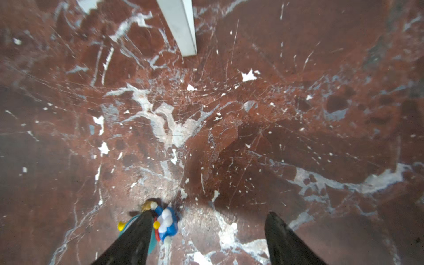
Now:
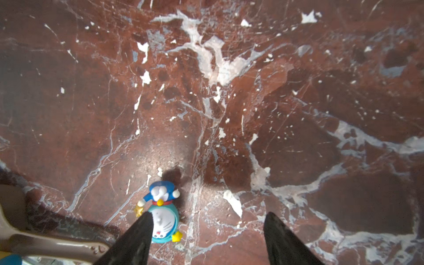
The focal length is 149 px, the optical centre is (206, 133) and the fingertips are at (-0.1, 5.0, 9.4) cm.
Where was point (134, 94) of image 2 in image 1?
[94, 165]
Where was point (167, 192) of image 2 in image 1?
out of view
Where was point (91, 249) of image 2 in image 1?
out of view
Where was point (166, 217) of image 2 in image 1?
out of view
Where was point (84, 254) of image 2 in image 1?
out of view
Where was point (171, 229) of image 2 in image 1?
out of view
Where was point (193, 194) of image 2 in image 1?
[162, 260]
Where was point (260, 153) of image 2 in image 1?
[224, 209]
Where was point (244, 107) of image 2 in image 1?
[201, 166]
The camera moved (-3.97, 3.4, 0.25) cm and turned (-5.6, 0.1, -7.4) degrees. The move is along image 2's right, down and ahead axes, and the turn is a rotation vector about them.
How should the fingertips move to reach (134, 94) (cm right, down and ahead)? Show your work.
Same point in image 1: (94, 165)
Lens distortion: small, but non-square pixels can throw off triangulation
Depth by eye ≈ 13.6 cm
Right of the camera ≈ -6.6 cm
Down from the camera ≈ -3.3 cm
Offset = (right, down, depth) - fingertips = (-6.6, -3.3, 13.6) - (-0.1, 5.0, 9.4) = (-6.5, -8.3, 4.2) cm
Between the fingers? no
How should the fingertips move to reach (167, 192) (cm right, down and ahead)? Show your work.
Same point in image 1: out of view, so can't triangulate
Depth by eye ≈ 12.6 cm
Right of the camera ≈ -3.3 cm
Down from the camera ≈ 4.7 cm
Offset = (right, down, depth) - fingertips = (-3.3, 4.7, 12.6) - (-0.1, 5.0, 9.4) = (-3.2, -0.3, 3.2) cm
Between the fingers? no
